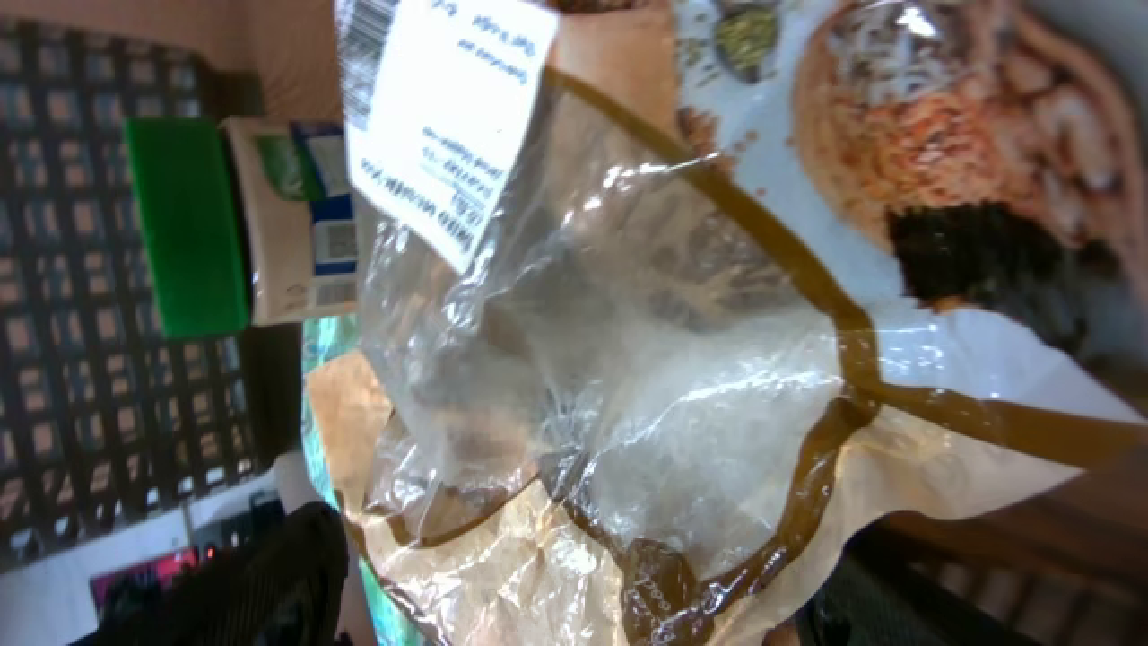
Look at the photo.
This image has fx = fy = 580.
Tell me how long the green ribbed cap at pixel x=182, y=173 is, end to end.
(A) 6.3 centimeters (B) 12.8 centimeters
A
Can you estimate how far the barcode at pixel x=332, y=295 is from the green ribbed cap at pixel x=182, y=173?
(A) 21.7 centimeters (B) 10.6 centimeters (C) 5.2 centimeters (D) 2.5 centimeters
C
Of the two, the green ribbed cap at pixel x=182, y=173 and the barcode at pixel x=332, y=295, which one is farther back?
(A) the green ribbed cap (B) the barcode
B
